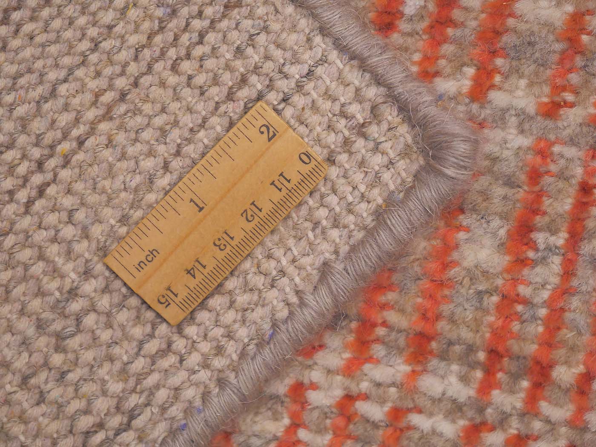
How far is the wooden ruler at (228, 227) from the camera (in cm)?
51.5
